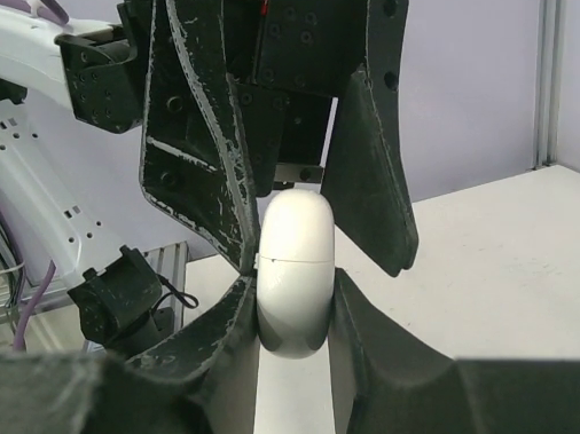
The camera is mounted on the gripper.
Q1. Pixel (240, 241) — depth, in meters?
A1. It's 0.134 m away.

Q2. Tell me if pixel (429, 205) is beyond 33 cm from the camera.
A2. Yes.

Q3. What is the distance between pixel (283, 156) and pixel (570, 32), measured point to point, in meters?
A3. They're about 0.763 m apart.

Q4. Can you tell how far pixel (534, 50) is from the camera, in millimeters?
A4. It's roughly 795 mm from the lens.

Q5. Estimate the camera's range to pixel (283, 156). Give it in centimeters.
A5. I'd say 21.8 cm.

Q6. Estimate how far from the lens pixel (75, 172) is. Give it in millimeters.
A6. Approximately 746 mm.

